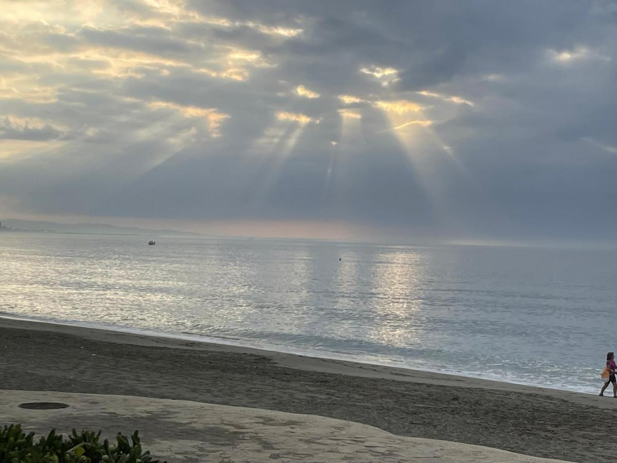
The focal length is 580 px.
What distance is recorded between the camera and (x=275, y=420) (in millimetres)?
9867

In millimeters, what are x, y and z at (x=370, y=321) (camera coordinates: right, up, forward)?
(4865, -7027, 45531)

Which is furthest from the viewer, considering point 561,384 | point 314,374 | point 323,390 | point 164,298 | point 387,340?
point 164,298

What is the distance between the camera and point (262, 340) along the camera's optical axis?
114 ft

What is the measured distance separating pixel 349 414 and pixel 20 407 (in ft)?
21.4

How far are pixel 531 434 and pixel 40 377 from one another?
37.9 ft

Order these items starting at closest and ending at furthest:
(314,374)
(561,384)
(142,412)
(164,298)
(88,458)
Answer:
(88,458)
(142,412)
(314,374)
(561,384)
(164,298)

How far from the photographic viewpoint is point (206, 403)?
1162 centimetres

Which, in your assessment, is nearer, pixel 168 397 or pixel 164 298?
pixel 168 397

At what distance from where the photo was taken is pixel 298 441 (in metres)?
8.51

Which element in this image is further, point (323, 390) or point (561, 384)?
point (561, 384)

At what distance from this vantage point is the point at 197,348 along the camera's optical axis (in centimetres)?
2514

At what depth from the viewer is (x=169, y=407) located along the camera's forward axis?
34.6ft

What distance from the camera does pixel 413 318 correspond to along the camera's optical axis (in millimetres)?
49781

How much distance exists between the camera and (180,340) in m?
28.8

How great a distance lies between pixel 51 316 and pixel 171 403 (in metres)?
33.5

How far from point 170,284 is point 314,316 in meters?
31.4

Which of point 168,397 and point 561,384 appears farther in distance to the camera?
point 561,384

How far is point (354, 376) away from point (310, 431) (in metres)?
10.3

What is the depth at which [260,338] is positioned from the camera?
35.4 meters

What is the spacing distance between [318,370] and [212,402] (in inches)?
330

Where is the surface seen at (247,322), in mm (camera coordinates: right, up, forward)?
(-4409, -6604, 42312)

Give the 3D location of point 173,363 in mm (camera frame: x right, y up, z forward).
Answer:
(-4375, -4275, 18953)
